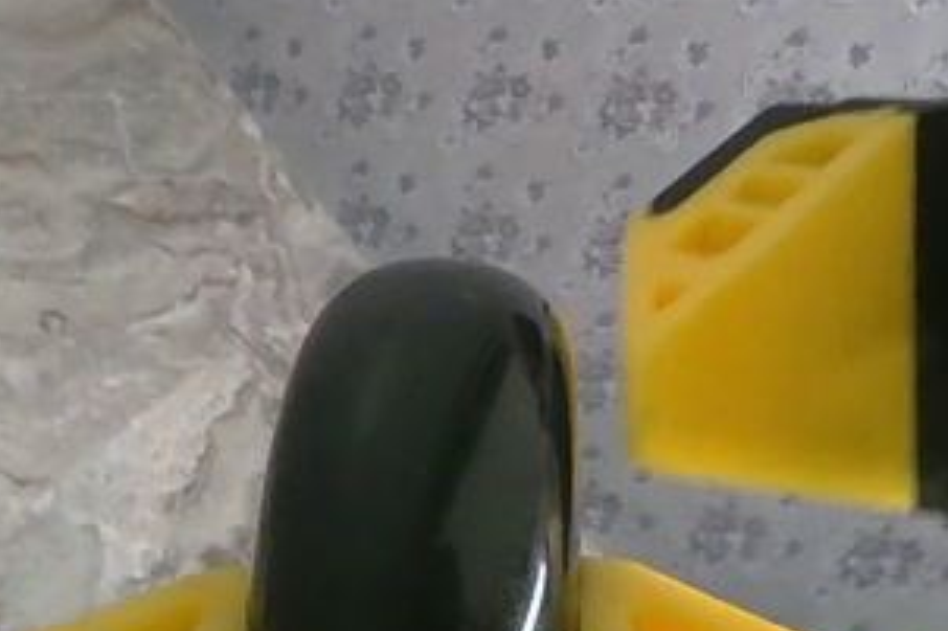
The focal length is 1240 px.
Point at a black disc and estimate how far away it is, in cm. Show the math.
Pixel: (412, 613)
Endpoints: (252, 591), (576, 591)
Size in pixels = 576 - 252 = 324 px
Real size ~ 1.8 cm
Depth = focal length * real size / size in pixels = 1240 * 1.8 / 324 = 6.9 cm
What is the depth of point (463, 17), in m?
0.74
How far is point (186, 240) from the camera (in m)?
0.62
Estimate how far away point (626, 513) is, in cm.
75.4
